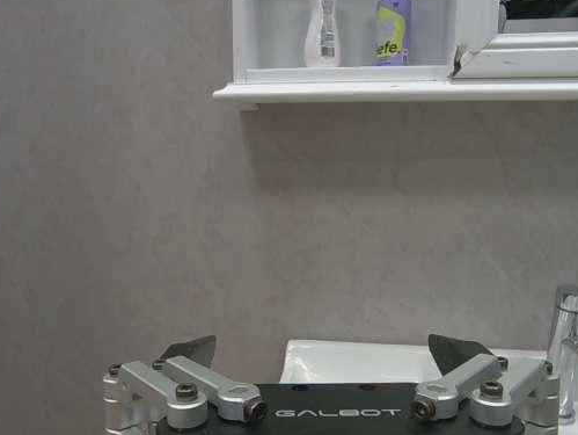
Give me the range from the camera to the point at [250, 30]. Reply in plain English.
The depth of the point at [250, 30] is 624 millimeters.

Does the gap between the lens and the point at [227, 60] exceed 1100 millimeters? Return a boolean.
false

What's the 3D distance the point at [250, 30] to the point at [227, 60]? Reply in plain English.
The point at [227, 60] lies at a distance from the point at [250, 30] of about 90 millimeters.

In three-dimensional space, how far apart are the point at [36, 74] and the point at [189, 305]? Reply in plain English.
The straight-line distance between the point at [36, 74] and the point at [189, 305] is 450 millimeters.

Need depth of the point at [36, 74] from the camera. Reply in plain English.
The camera sees the point at [36, 74] at a depth of 756 millimeters.

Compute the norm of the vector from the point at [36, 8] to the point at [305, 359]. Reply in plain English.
The estimated distance from the point at [305, 359] to the point at [36, 8] is 697 millimeters.

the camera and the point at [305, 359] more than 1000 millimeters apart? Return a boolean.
false

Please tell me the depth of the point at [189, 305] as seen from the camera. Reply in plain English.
In camera coordinates, the point at [189, 305] has a depth of 765 millimeters.

